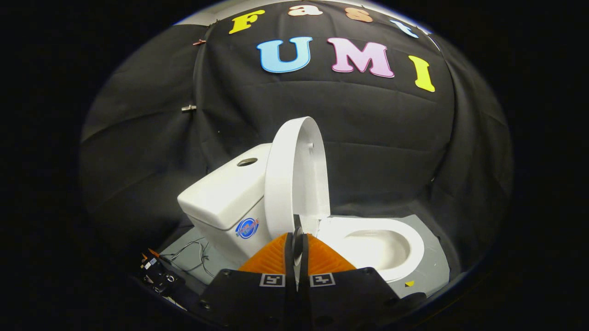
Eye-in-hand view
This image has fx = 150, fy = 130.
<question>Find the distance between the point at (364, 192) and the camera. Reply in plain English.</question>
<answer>Looks like 93.5cm.</answer>
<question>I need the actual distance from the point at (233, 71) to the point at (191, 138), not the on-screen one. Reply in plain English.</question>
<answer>About 59.2cm, straight-line.</answer>
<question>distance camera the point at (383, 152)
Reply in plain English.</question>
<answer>That's 77.1cm.</answer>
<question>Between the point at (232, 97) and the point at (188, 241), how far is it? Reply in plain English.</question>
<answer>approx 112.4cm</answer>
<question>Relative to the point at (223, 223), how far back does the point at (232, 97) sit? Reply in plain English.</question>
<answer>It's 58.1cm deeper.</answer>
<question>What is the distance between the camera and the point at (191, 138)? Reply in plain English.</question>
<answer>Maybe 84.6cm.</answer>
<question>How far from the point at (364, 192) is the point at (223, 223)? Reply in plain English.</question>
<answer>Around 93.3cm, point to point.</answer>
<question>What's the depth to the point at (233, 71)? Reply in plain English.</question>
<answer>It's 66.8cm away.</answer>
